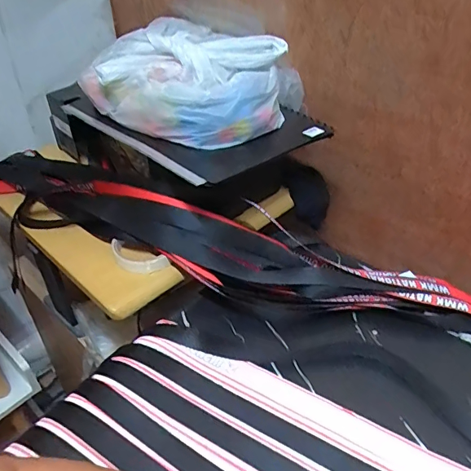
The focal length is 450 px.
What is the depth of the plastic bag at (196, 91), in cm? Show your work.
Endpoints: (79, 79), (283, 117)
Actual size ≈ 29.8 cm
Apparent size = √((283 - 79)² + (117 - 79)²) = 208 px
Distance = focal length · actual size / apparent size = 450 · 29.8 / 208 = 64.5 cm
